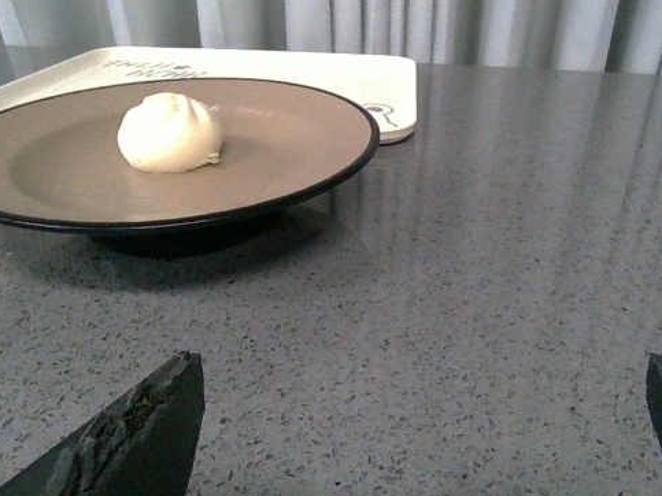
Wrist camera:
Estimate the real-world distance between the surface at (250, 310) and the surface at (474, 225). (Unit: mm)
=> About 140 mm.
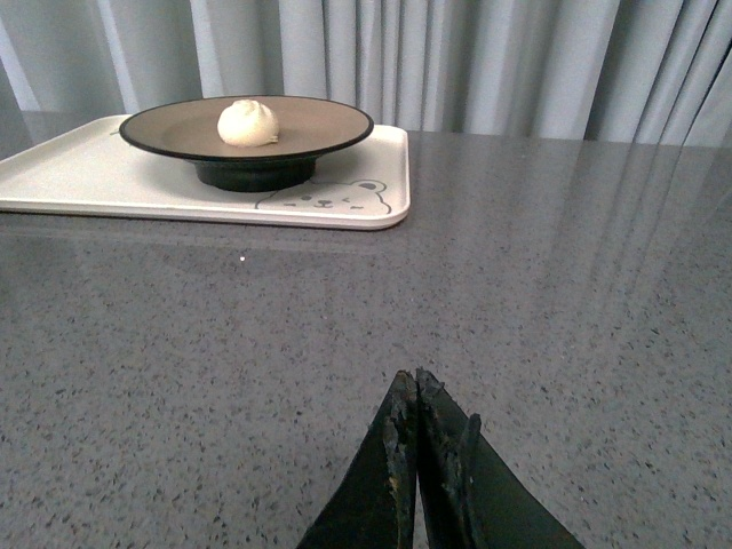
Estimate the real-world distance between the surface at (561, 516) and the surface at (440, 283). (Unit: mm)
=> About 154 mm.
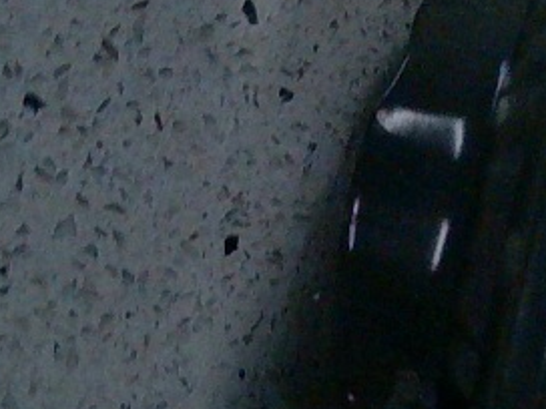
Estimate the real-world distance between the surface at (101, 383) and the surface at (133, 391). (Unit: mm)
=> About 6 mm.
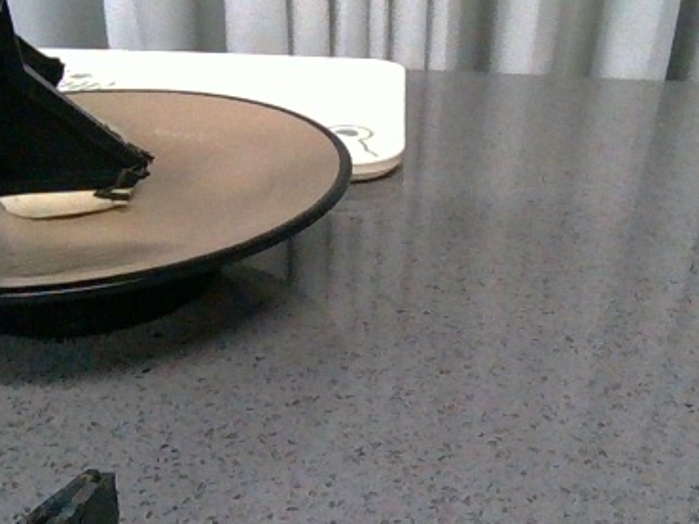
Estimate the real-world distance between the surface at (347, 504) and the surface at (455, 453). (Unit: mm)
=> About 38 mm.
